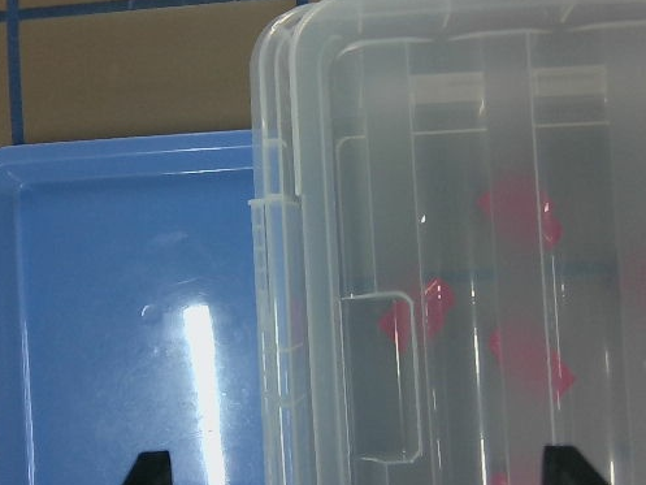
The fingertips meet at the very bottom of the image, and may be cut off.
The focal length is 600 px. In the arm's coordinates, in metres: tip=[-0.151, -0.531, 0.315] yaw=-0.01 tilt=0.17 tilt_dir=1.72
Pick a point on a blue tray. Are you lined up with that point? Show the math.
Blue tray: pixel (111, 256)
Where the gripper would land: (338, 341)
Error right in the picture ~ -0.182 m
Error up in the picture ~ 0.072 m
Picture right, in the arm's axes = (cos(yaw), sin(yaw)) = (cos(-0.01), sin(-0.01)) = (1.000, -0.010)
Picture up, in the arm's axes = (-sin(yaw), cos(yaw)) = (0.010, 1.000)
Move = error right * picture right + error up * picture up = -0.182 * (1.000, -0.010) + 0.072 * (0.010, 1.000) = (-0.181, 0.074) m
Goal = tip + move = (-0.151, -0.531) + (-0.181, 0.074) = (-0.332, -0.457) m
Distance to move = sqrt((-0.181)**2 + 0.074**2) = 0.196 m
Lined up (within 0.02 m)? 0.196 >= 0.02, so no
